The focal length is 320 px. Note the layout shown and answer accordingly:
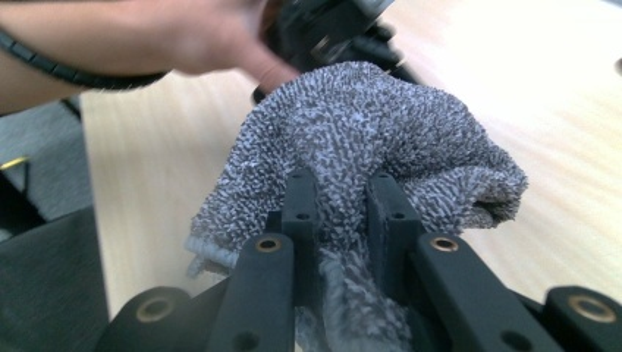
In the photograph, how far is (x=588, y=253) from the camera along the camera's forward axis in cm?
21.2

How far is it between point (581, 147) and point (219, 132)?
1.075 feet

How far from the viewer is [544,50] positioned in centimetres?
34.0

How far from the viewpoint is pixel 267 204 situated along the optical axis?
96 millimetres

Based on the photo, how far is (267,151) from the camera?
9.7cm

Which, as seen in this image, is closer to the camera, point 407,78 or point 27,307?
point 407,78

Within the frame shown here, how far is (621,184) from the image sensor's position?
0.238 m

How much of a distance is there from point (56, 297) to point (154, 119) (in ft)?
0.681

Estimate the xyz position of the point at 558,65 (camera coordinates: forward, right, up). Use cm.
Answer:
(32.3, 25.3, 11.3)

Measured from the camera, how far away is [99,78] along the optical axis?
0.225 metres

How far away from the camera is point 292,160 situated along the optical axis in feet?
0.312

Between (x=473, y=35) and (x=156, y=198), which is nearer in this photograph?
(x=156, y=198)

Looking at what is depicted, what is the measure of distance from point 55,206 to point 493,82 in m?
1.481

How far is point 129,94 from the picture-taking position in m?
0.398

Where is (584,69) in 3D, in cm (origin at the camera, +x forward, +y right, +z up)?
(31.4, 27.2, 10.5)

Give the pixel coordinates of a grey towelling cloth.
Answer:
[367,138]

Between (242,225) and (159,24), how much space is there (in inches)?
6.61

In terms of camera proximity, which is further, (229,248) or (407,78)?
(407,78)
